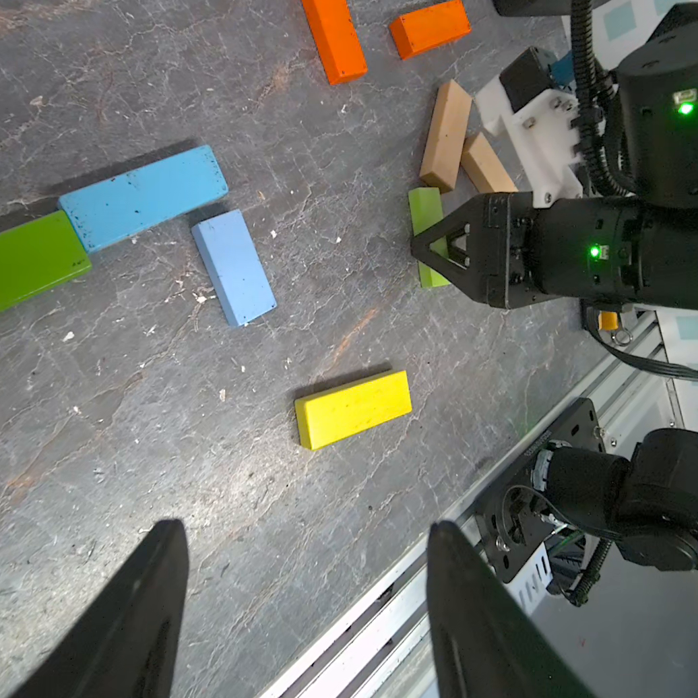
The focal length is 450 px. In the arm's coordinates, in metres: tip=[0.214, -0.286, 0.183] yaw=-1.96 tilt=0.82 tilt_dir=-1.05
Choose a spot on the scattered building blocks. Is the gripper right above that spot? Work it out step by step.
Scattered building blocks: pixel (144, 197)
Going straight down, the gripper lands at: (126, 437)
Gap right in the picture: about 0.000 m
Gap up in the picture: about 0.118 m
Picture right, in the arm's axes = (cos(yaw), sin(yaw)) = (cos(-1.96), sin(-1.96)) = (-0.379, -0.925)
Picture up, in the arm's axes = (-sin(yaw), cos(yaw)) = (0.925, -0.379)
Move = gap right * picture right + gap up * picture up = 0.000 * (-0.379, -0.925) + 0.118 * (0.925, -0.379) = (0.109, -0.045) m
New position = tip + move = (0.214, -0.286) + (0.109, -0.045) = (0.323, -0.331) m
Distance to move = sqrt(0.109^2 + (-0.045)^2) = 0.118 m
Lined up (within 0.02 m)? 0.118 >= 0.02, so no
